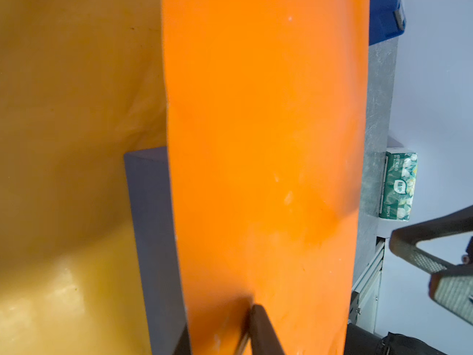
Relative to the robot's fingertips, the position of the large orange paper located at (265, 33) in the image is higher.
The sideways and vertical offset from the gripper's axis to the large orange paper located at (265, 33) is 1.3 cm to the right and 9.2 cm up.
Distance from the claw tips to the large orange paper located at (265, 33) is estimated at 9.5 cm.
